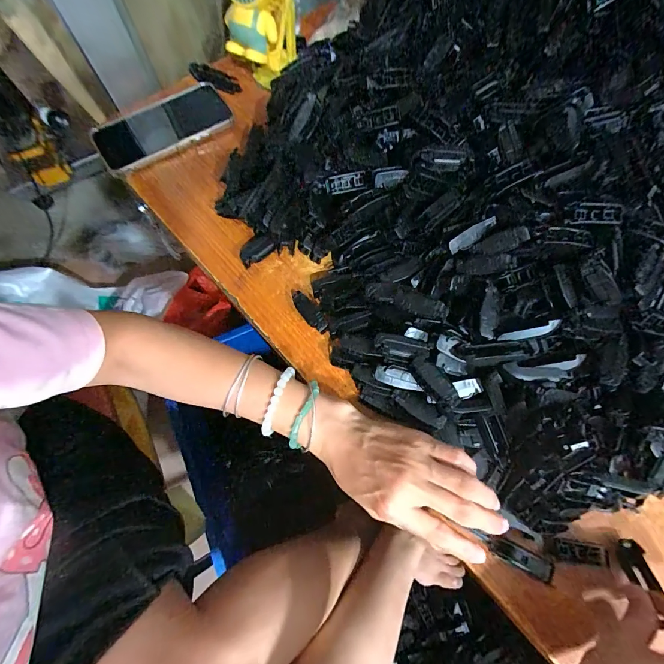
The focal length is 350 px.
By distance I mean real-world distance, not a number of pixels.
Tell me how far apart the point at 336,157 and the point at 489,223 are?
0.517 feet

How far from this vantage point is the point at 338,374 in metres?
0.337

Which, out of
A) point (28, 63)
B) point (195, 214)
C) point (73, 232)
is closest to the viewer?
point (195, 214)

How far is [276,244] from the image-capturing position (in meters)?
0.381

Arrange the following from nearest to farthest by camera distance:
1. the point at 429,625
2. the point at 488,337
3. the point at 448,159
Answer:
the point at 488,337
the point at 448,159
the point at 429,625

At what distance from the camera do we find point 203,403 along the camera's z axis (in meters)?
0.309

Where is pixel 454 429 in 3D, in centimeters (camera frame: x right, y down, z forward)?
(10.8, 8.6, 30.8)

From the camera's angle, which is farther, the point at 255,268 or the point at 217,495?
the point at 217,495

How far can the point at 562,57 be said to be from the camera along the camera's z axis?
401mm

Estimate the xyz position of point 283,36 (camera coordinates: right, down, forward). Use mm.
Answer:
(-63, -379, 448)

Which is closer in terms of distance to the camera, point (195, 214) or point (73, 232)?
point (195, 214)

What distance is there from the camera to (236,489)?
68.6cm

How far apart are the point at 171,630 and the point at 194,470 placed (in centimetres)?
46.1

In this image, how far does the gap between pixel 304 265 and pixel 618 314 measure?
29.0 cm

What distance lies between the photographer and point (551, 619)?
0.895ft

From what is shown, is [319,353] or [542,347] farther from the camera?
[319,353]

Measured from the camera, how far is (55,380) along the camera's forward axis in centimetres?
24.3

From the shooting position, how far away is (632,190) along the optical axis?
30.7cm

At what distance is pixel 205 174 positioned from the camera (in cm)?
42.9

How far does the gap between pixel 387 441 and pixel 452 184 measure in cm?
23.8

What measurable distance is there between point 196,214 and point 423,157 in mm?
257

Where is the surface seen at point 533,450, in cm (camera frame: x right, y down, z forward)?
(16.7, 9.8, 28.9)

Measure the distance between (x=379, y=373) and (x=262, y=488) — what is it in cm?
50.9
